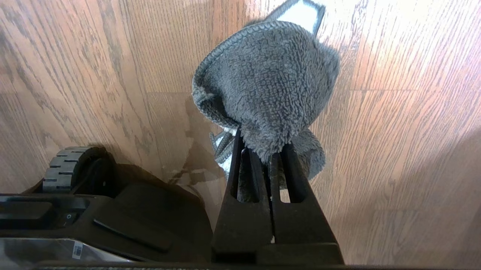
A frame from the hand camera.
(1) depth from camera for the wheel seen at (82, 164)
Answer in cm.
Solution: 44.3 centimetres
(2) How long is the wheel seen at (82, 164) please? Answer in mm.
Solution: 122 millimetres
